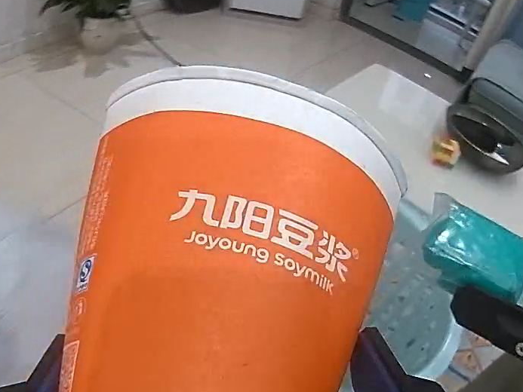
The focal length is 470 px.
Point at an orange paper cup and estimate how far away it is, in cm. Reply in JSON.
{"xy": [241, 204], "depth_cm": 8.9}
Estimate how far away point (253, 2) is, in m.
2.48
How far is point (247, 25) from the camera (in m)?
2.43
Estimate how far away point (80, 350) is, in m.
0.09
